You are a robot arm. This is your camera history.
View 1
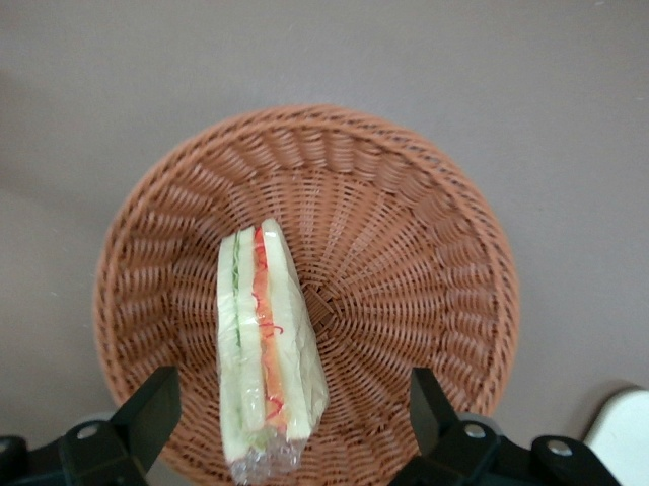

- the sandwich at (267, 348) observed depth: 23.3 cm
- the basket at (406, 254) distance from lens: 30.8 cm
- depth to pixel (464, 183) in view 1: 26.0 cm
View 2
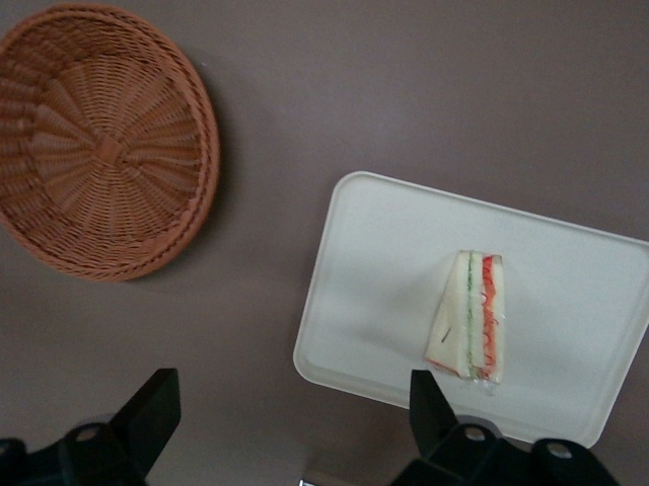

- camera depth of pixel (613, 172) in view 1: 31.3 cm
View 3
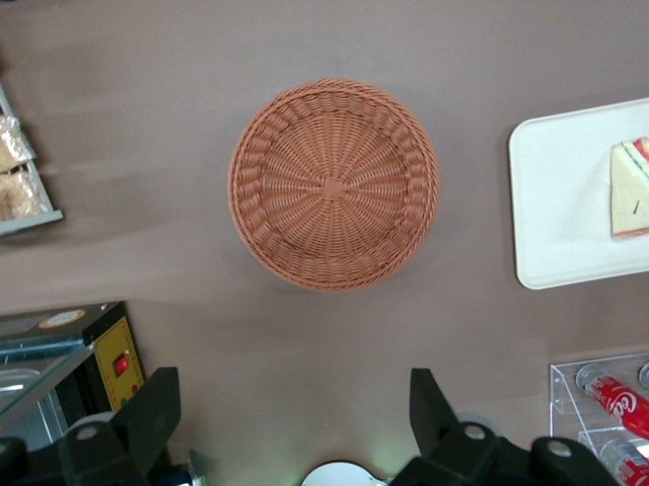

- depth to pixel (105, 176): 59.4 cm
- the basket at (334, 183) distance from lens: 58.8 cm
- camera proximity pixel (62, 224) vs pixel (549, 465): pixel (549, 465)
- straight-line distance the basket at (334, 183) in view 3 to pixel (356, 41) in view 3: 20.0 cm
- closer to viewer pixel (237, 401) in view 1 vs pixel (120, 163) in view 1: pixel (237, 401) in view 1
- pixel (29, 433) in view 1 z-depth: 33.6 cm
